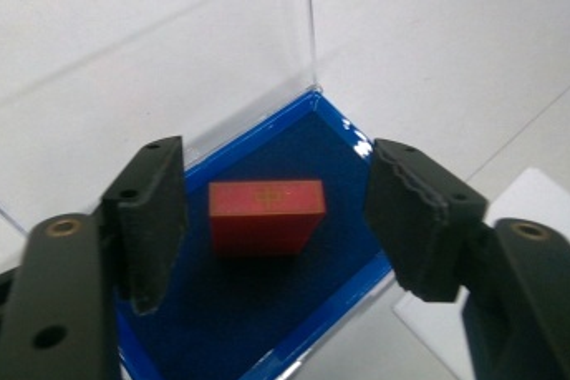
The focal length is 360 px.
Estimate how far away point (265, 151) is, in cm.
15.7
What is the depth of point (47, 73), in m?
0.187
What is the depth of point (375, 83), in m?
0.196
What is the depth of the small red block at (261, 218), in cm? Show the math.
Real size: about 3.1 cm
Edges: (211, 220), (322, 216)
Apparent size = sqrt((322 - 211)^2 + (220 - 216)^2) = 111 px
Depth = focal length * real size / apparent size = 360 * 3.1 / 111 = 10.1 cm
